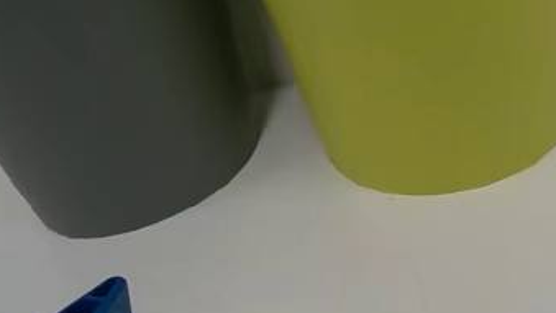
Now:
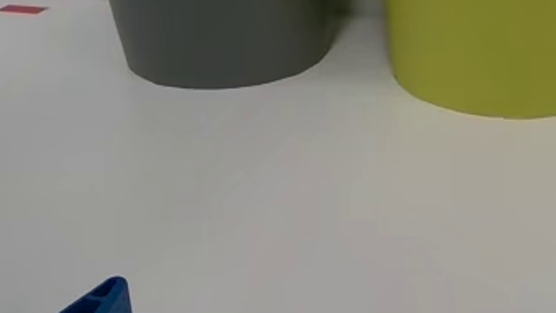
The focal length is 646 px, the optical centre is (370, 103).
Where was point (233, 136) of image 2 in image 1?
[160, 294]
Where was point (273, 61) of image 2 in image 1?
[193, 180]
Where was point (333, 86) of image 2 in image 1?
[267, 190]
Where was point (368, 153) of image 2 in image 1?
[313, 280]
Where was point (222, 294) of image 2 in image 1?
out of view
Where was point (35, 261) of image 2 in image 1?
out of view
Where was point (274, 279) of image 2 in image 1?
out of view
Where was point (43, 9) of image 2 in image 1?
out of view
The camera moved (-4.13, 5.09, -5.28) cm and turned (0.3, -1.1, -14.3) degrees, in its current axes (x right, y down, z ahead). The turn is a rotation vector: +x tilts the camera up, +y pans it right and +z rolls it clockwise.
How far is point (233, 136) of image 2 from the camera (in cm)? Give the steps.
In image 1: (160, 294)
Lens distortion: small
Corrected for the turn = (160, 294) rotated by (-0.3, 1.1, 14.3) degrees = (132, 240)
Parallax in y = 240 - 136 = 104 px
Pixels from centre = 240 - 103 = 137 px
Depth = (focal length * move down - pixels from centre * move ahead) / parallax = (646 * 5.09 - 137 * (-5.28)) / 104 = (3288.14 - (-723.36)) / 104 = 4011.5 / 104 = 38.6 cm
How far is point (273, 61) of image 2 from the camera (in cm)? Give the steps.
In image 1: (193, 180)
Lens distortion: small
Corrected for the turn = (193, 180) rotated by (-0.3, 1.1, 14.3) degrees = (192, 139)
Parallax in x = 192 - 273 = -81 px
Pixels from centre = 192 - 370 = -178 px
Depth = (focal length * move right - pixels from centre * move ahead) / parallax = (646 * (-4.13) - (-178) * (-5.28)) / (-81) = (-2667.98 - 939.84) / (-81) = -3607.82 / (-81) = 44.5 cm
